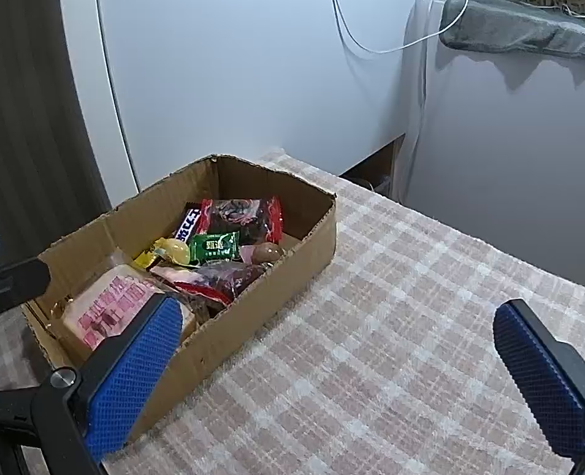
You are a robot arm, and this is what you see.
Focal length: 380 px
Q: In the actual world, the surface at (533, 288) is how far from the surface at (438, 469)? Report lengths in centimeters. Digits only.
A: 19.3
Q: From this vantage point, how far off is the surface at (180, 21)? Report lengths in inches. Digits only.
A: 13.7
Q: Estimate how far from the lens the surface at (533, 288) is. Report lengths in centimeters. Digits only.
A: 29.7
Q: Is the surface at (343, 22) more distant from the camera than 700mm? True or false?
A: False.
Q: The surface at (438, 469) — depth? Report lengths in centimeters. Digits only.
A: 19.7
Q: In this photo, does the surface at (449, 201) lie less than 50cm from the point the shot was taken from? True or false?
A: False.
